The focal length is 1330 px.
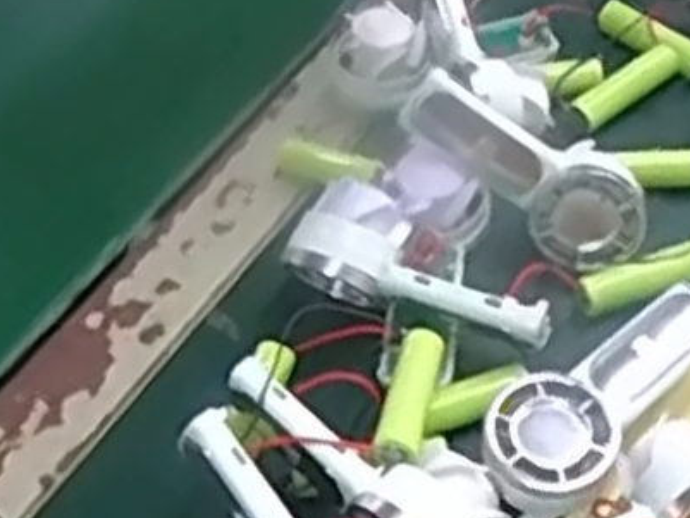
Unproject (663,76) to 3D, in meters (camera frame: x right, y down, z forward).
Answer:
(0.126, -0.072, 0.524)

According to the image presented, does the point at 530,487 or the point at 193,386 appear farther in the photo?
the point at 193,386

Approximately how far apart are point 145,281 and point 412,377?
0.377ft

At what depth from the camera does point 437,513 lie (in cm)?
38.5

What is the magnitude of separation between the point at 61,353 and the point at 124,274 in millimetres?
39

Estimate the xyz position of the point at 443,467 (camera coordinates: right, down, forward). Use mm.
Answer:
(29, 61, 397)

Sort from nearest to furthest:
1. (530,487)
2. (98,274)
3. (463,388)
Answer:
(530,487) → (463,388) → (98,274)

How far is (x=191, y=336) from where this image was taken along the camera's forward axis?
0.47 metres

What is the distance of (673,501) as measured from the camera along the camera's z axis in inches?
15.44

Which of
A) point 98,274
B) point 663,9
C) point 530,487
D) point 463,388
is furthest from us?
point 663,9

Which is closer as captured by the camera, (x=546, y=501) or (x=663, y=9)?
(x=546, y=501)

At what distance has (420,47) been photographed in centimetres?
51.3

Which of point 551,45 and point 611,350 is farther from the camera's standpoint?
point 551,45

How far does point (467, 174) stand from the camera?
0.46 m

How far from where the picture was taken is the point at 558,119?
0.50m

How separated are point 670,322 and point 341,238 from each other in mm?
109

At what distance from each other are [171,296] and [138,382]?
0.121ft

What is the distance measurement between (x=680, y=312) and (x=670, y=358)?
0.053 ft

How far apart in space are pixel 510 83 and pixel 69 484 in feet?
0.70

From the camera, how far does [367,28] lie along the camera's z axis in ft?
1.67

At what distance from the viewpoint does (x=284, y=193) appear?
0.51m

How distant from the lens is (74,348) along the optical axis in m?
0.48

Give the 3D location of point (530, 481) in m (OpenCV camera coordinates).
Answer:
(0.055, 0.065, 0.395)
